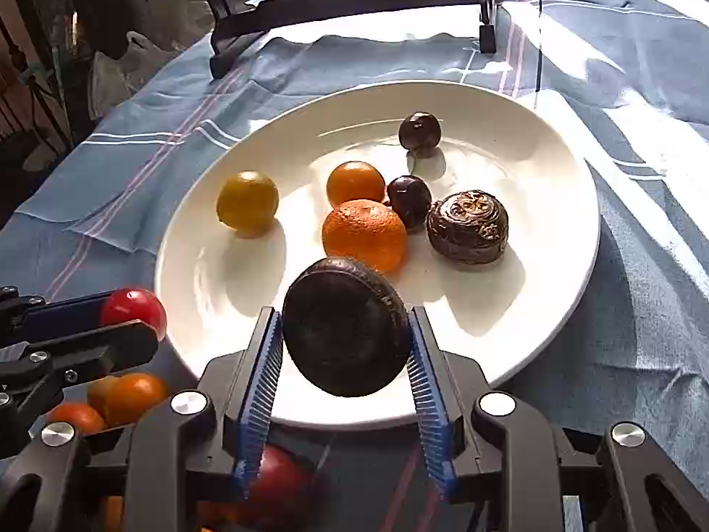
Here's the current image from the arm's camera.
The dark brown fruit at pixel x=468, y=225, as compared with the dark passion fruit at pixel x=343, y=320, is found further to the right in the image.
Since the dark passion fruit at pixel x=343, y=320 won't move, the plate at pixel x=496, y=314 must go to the left in the image to meet it.
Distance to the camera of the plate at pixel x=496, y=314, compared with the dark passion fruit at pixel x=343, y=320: farther.
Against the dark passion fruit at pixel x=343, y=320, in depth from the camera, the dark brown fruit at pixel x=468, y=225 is farther.
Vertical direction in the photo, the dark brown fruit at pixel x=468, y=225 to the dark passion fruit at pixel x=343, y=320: down.
